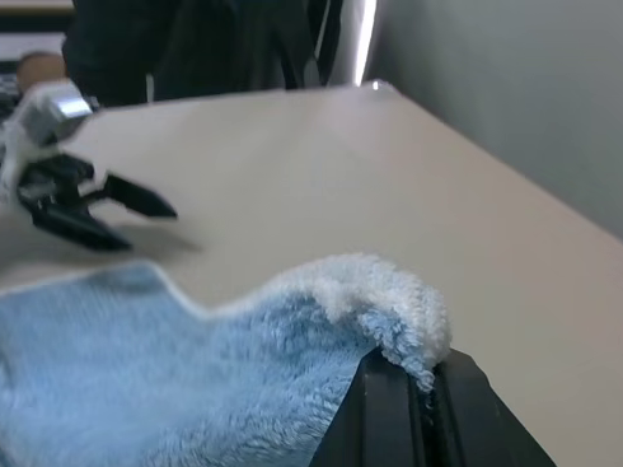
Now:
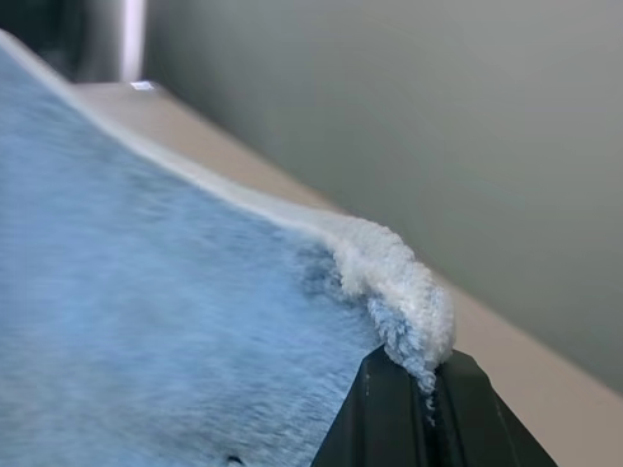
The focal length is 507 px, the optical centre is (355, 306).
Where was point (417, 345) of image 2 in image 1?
moved
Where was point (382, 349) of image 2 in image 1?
on the gripper
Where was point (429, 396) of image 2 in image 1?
on the gripper
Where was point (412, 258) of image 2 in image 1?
moved
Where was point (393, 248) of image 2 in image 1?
moved
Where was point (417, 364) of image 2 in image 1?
moved
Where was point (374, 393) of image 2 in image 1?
on the gripper
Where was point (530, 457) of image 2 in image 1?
on the gripper
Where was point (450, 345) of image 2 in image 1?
on the gripper
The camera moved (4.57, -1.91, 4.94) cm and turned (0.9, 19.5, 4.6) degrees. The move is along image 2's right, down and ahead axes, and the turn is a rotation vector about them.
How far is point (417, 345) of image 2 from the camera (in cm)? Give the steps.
In image 1: it moved, so can't triangulate
Depth ≈ 8.2 cm
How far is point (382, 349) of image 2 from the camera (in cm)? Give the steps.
In image 1: it moves with the camera, so can't triangulate
Depth ≈ 8.6 cm
